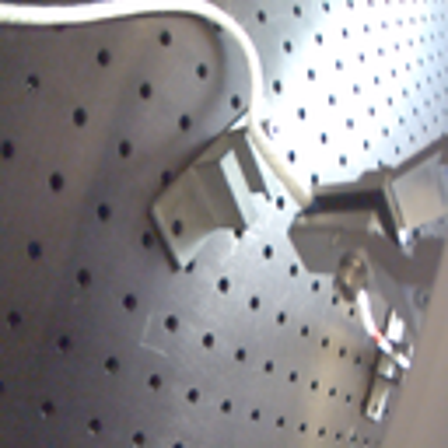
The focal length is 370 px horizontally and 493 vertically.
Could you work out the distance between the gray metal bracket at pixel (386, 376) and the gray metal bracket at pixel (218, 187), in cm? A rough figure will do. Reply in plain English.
About 22 cm, straight-line.
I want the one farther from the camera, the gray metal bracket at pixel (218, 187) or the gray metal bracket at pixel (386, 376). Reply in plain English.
The gray metal bracket at pixel (386, 376) is further away.
